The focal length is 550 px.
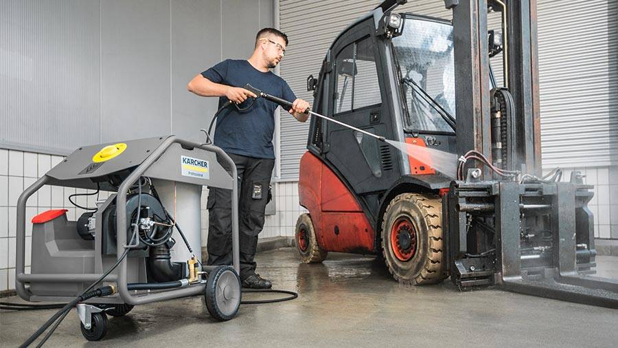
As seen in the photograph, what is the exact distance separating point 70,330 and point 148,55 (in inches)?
134

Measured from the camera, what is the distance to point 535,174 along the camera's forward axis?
3.94 m

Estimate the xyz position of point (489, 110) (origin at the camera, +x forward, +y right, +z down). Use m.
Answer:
(3.76, 1.23, -0.43)

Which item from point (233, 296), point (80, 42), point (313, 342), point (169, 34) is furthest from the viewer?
point (169, 34)

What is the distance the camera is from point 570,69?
6613 mm

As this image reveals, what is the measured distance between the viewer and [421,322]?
2.62 metres

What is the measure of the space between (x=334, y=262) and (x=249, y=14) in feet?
12.5

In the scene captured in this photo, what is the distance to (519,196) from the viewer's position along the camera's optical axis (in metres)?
3.46

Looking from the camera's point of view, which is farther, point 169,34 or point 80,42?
point 169,34

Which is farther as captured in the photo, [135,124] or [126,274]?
[135,124]

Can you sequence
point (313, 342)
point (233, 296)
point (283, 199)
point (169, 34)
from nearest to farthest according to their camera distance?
point (313, 342), point (233, 296), point (169, 34), point (283, 199)

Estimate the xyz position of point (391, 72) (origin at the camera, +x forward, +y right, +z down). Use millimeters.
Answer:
(4098, 608, -751)

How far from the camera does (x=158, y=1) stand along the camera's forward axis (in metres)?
5.65

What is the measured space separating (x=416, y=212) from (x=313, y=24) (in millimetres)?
5327

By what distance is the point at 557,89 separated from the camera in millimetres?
6676

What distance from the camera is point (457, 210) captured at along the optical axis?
11.2 ft

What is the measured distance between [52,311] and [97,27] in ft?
8.42

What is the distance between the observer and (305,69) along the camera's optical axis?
8344 millimetres

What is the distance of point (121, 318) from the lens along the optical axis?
2887 millimetres

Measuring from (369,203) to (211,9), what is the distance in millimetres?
3582

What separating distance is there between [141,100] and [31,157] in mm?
1412

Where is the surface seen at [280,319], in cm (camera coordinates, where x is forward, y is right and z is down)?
(275, -14, 72)

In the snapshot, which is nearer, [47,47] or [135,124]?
[47,47]
